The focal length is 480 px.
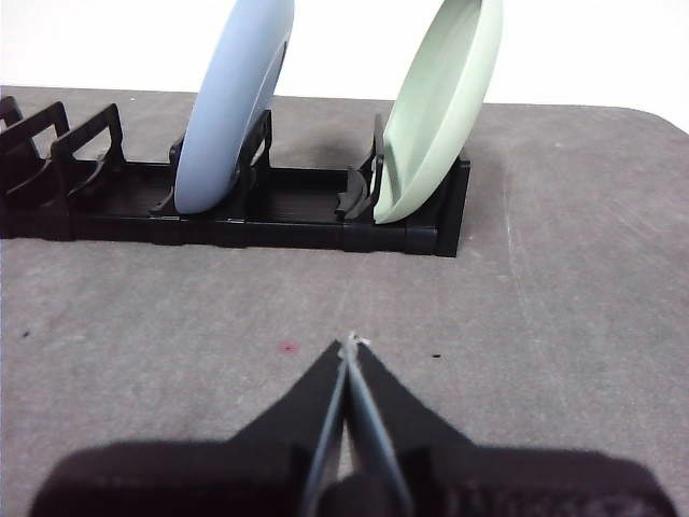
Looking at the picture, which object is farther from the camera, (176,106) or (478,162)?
(176,106)

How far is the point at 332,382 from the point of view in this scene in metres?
0.101

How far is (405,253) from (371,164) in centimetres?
10.8

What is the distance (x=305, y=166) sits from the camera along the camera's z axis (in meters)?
0.521

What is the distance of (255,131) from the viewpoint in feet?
1.231

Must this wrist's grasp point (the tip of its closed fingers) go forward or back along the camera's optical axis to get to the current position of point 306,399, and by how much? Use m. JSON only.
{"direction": "back", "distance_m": 0.040}

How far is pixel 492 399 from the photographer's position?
0.270m

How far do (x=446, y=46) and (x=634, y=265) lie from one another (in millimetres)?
233

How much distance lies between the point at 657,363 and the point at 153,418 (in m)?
0.292

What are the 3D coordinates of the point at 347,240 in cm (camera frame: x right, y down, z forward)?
(-0.5, -1.3, 38.3)

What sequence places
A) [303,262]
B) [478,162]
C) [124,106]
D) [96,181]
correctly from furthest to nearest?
[124,106] → [478,162] → [96,181] → [303,262]

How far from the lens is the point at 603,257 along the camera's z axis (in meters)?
0.390

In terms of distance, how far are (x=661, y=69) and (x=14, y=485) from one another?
0.836m

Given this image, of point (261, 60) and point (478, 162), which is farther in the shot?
point (478, 162)

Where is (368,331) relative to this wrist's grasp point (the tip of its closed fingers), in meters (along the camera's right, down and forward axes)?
(0.010, 0.022, 0.177)

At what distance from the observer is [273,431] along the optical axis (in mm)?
82

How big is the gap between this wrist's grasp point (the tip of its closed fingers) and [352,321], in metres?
0.185

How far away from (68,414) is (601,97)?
0.754 metres

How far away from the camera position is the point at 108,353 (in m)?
0.286

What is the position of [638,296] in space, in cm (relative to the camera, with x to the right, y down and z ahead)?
(20.5, 2.8, 35.0)

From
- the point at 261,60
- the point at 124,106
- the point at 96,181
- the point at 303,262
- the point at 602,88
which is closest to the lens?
the point at 261,60

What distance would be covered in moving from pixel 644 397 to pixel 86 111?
2.243 ft

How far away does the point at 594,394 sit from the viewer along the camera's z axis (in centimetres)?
27.5

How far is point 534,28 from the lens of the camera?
26.07 inches

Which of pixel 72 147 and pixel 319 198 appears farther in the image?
pixel 319 198

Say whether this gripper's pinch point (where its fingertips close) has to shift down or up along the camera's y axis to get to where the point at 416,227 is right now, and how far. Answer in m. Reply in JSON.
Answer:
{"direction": "up", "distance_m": 0.049}

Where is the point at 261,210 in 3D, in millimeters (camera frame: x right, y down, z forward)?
(-81, -41, 427)
